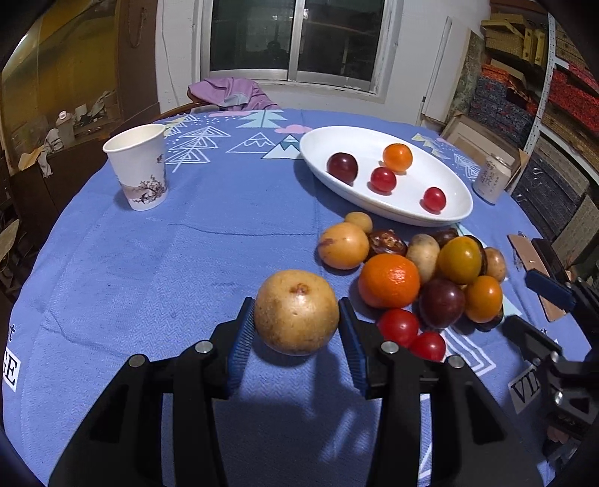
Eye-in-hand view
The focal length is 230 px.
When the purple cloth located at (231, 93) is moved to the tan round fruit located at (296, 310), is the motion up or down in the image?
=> down
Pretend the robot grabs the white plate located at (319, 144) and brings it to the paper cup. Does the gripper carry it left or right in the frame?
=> left
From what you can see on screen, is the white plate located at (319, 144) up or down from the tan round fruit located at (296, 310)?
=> up
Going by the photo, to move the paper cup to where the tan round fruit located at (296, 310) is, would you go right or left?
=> right
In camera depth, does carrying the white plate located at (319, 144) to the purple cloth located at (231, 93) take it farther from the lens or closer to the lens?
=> farther
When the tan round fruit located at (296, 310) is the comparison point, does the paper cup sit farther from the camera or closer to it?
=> farther
